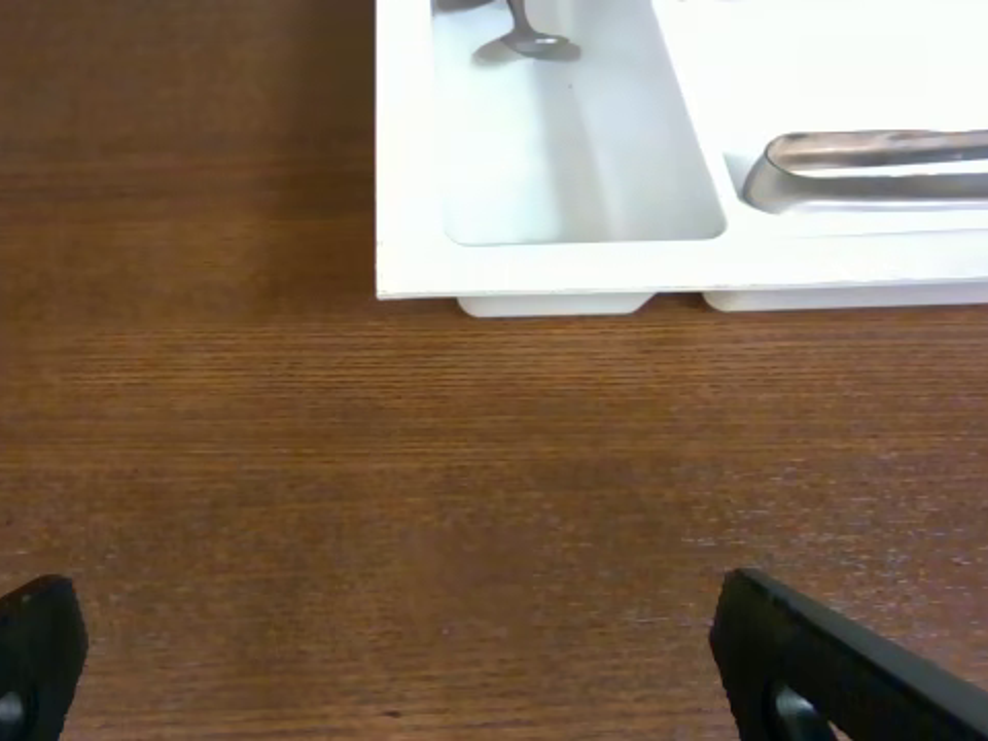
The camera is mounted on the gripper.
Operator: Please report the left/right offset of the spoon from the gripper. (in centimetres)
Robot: 5.5 centimetres to the right.
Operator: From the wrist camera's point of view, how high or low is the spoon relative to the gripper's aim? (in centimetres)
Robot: 7.3 centimetres up.
